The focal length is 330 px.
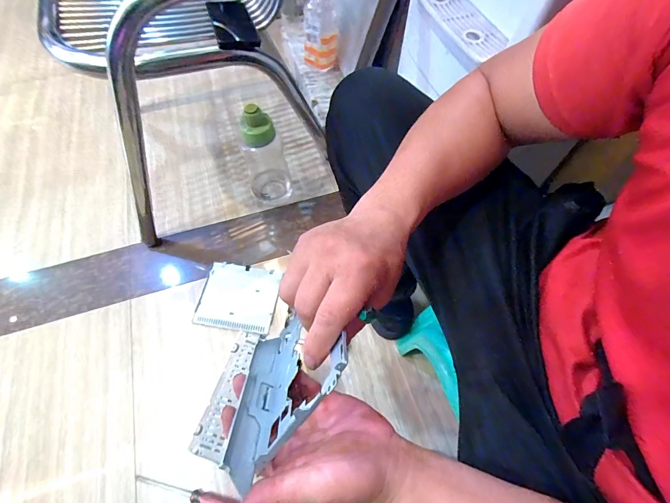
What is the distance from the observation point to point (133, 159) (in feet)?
2.103

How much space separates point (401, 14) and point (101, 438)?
123.9cm

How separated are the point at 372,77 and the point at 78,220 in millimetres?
967

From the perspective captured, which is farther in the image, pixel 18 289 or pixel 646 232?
pixel 18 289

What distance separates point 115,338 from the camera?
74.8cm

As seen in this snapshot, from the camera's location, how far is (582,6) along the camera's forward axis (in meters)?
0.245

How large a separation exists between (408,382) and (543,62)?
600 millimetres

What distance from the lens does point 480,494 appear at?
0.250m

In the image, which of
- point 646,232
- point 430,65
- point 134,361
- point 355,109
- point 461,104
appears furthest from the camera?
point 134,361

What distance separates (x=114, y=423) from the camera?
0.680m

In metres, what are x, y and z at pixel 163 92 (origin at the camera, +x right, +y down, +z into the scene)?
(-0.540, -0.499, 1.032)

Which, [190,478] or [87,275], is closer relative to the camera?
[190,478]

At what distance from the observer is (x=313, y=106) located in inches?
38.12

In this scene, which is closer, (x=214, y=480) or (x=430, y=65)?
(x=430, y=65)

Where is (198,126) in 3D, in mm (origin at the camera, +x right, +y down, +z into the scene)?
(-429, -394, 1032)

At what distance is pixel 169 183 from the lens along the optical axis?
0.908 metres

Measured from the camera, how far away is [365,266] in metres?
0.222

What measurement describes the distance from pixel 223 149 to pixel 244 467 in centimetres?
93.1

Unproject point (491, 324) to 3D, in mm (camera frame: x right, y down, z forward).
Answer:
(171, 80, 358)

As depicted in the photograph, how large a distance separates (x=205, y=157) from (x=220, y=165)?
0.180ft

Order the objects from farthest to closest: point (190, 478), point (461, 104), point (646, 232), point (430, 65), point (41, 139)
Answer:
1. point (41, 139)
2. point (190, 478)
3. point (430, 65)
4. point (461, 104)
5. point (646, 232)

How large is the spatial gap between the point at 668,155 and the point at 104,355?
94.1 centimetres

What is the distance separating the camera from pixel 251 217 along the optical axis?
0.880 m
